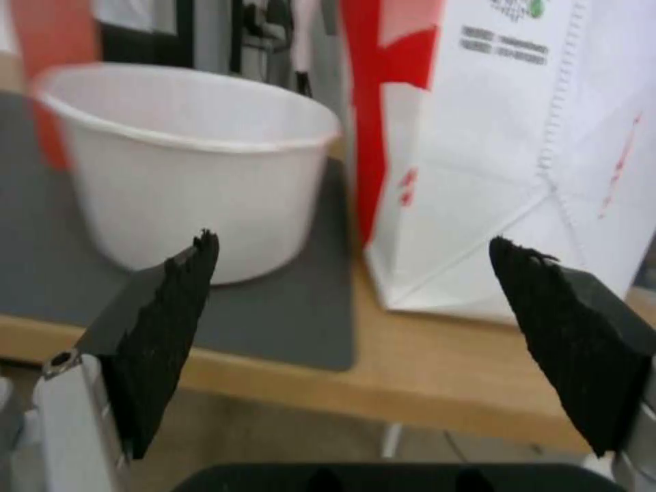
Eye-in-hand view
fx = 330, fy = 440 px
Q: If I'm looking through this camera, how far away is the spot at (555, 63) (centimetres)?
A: About 21.6 cm.
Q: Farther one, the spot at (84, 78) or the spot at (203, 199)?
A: The spot at (84, 78).
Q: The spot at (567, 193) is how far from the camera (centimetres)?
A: About 24.6 cm.
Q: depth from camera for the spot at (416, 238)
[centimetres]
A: About 25.8 cm.
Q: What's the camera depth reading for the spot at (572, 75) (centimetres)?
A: About 21.9 cm.
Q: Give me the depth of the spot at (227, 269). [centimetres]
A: About 25.0 cm.
